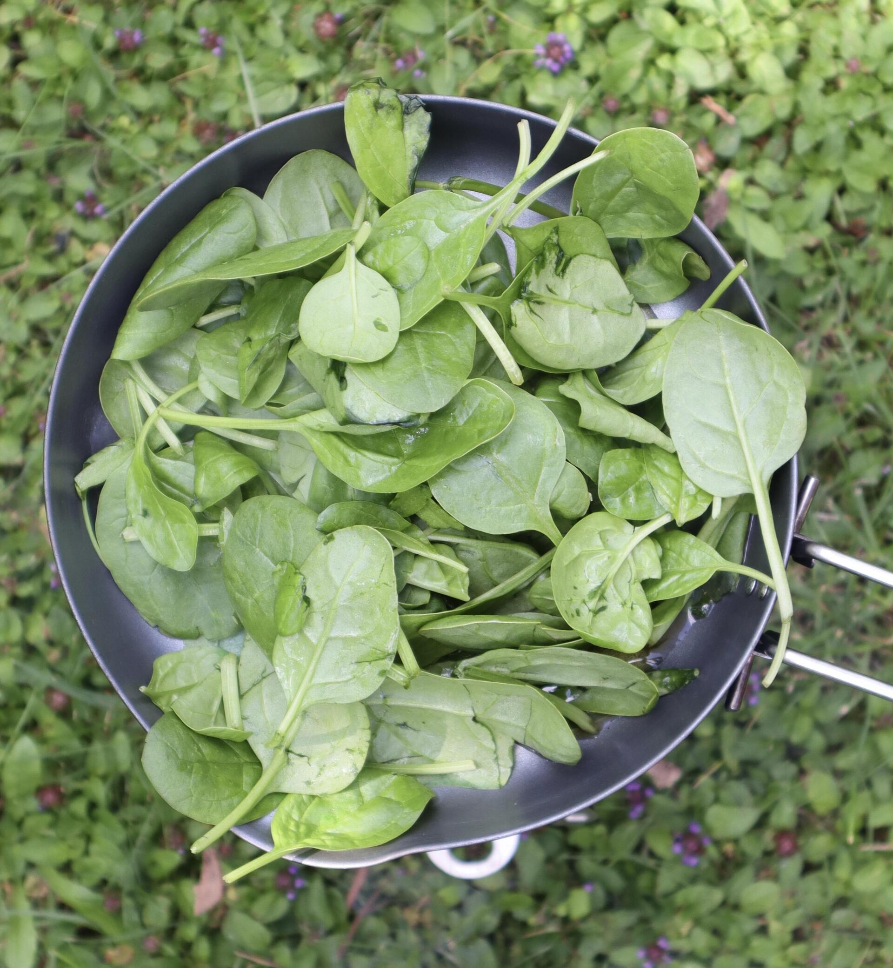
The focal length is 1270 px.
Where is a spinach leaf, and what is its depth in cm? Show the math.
Position in the image: (736, 424)
Edges: (713, 317), (774, 676)
Size in the image = √((774 - 713)² + (676 - 317)²) = 364 px
Physical size ≈ 9.7 cm
Distance = focal length · physical size / size in the image = 1270 · 9.7 / 364 = 33.8 cm
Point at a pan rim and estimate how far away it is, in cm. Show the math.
Position in the image: (77, 612)
Edges: (164, 194), (611, 792)
Size in the image = √((611 - 164)² + (792 - 194)²) = 747 px
Physical size ≈ 20.8 cm
Distance = focal length · physical size / size in the image = 1270 · 20.8 / 747 = 35.4 cm
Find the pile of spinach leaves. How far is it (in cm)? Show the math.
Position in the image: (424, 476)
Edges: (168, 802), (679, 145)
Size in the image = √((679 - 168)² + (802 - 145)²) = 832 px
Physical size ≈ 22.4 cm
Distance = focal length · physical size / size in the image = 1270 · 22.4 / 832 = 34.2 cm
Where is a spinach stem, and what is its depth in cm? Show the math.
Position in the image: (775, 574)
Edges: (757, 477), (773, 681)
Size in the image = √((773 - 757)² + (681 - 477)²) = 205 px
Physical size ≈ 5.4 cm
Distance = focal length · physical size / size in the image = 1270 · 5.4 / 205 = 33.5 cm
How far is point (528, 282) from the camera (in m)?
0.333
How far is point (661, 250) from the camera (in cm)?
35.2
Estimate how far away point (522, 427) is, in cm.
33.5
